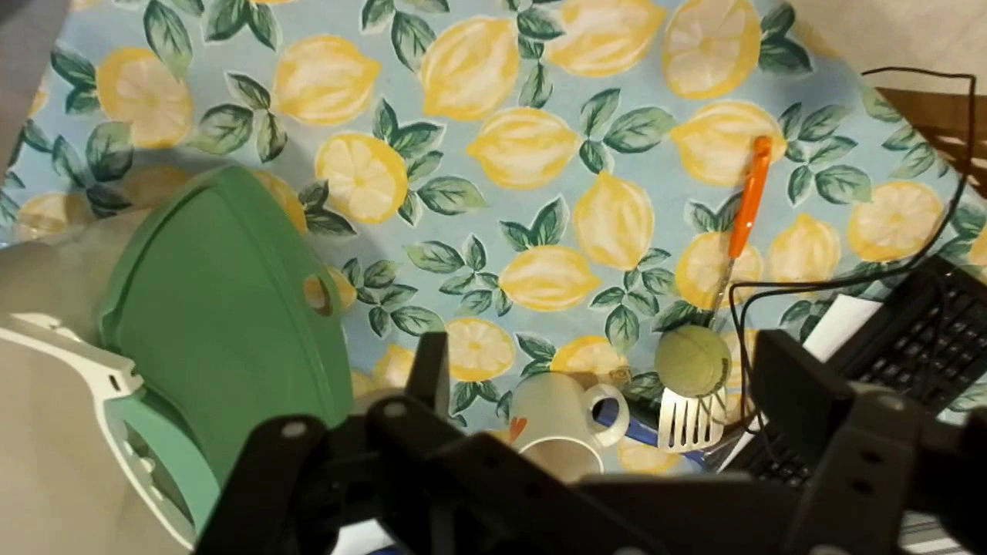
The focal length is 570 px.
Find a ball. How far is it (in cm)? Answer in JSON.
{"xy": [693, 360], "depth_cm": 48.6}
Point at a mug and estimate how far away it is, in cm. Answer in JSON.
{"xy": [552, 413], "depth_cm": 50.5}
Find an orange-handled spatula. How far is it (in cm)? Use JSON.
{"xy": [749, 196], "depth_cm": 46.9}
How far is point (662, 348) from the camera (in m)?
0.511
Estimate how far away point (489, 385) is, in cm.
57.1
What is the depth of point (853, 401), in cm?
11.7
